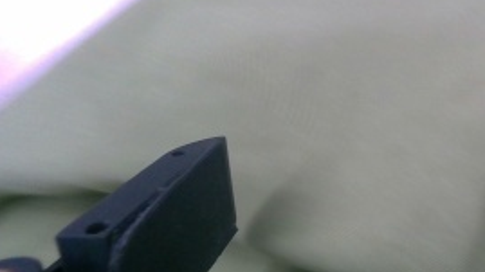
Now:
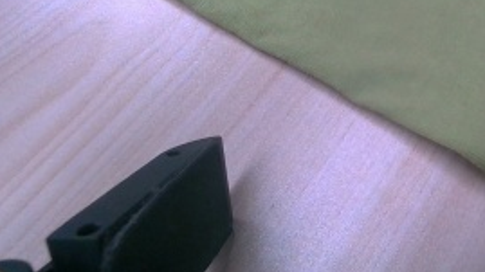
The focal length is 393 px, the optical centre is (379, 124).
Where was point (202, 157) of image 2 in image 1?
on the gripper
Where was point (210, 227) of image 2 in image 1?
on the gripper
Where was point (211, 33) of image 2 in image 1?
out of view
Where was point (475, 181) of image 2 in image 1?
out of view
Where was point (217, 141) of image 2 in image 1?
on the gripper
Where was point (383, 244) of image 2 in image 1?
out of view
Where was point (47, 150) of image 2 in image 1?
out of view
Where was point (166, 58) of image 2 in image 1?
out of view
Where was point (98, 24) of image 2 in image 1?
out of view
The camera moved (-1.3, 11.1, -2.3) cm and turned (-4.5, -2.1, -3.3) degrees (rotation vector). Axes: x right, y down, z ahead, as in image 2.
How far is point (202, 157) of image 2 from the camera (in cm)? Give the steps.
Same point in image 1: it moves with the camera, so can't triangulate
Depth by eye: about 7.4 cm
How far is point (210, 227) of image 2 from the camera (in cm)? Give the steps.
Same point in image 1: it moves with the camera, so can't triangulate
Depth by eye: about 7.6 cm
